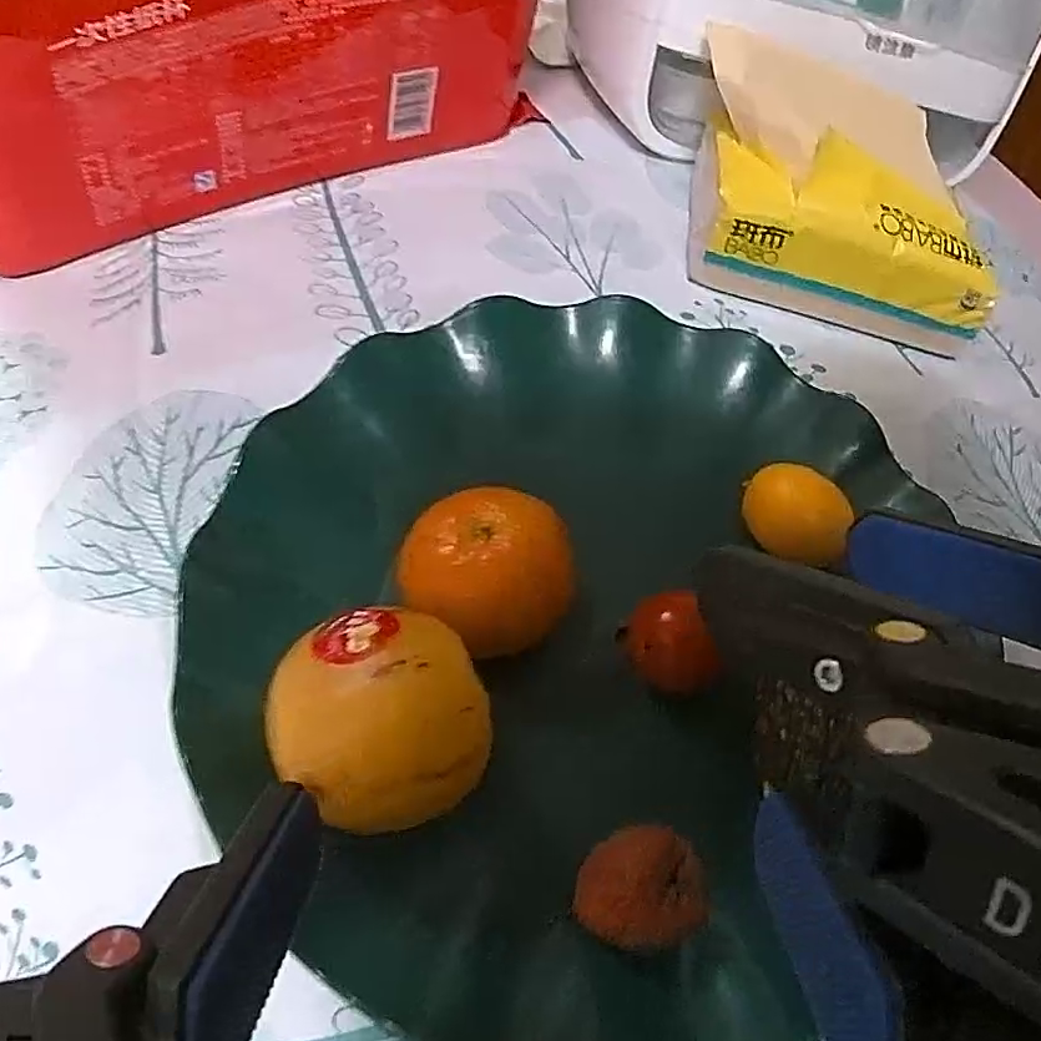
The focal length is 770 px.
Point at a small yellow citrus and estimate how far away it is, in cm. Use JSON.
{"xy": [797, 508], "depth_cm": 22.0}
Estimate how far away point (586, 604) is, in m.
0.22
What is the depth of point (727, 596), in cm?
13.1
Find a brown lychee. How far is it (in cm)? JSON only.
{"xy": [641, 888], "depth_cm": 16.5}
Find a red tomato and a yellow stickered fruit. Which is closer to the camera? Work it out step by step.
Red tomato: at (672, 642), depth ~ 19.5 cm
Yellow stickered fruit: at (379, 719), depth ~ 15.3 cm
Compare the depths: 15.3 < 19.5
Closer: yellow stickered fruit
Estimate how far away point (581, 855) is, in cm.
19.1
